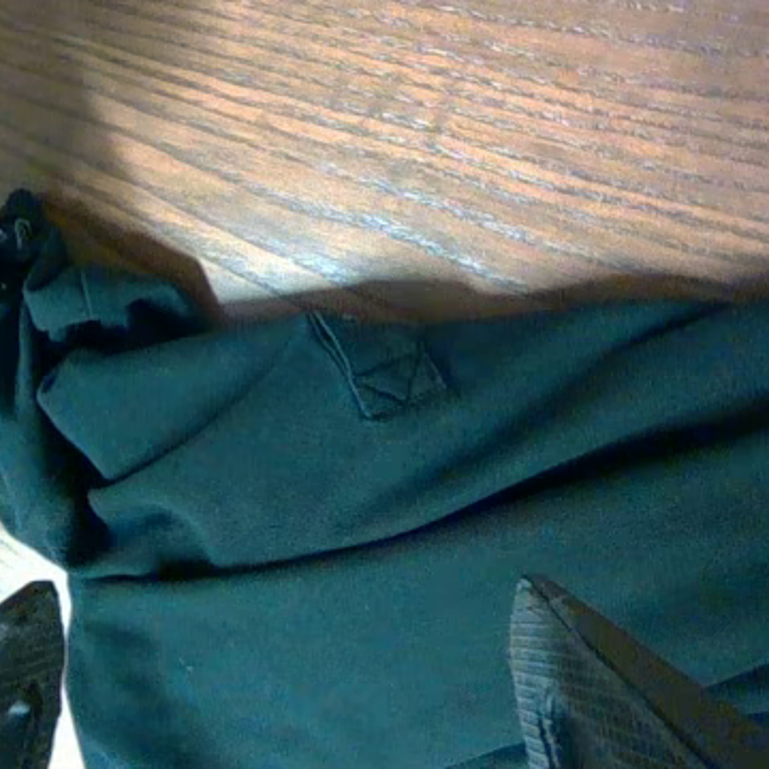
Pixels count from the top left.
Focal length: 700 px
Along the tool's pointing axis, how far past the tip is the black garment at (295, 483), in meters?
It's 0.123m.

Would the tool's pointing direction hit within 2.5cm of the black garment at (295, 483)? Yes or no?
No

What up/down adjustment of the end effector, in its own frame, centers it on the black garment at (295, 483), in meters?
You'd move 0.055m down.

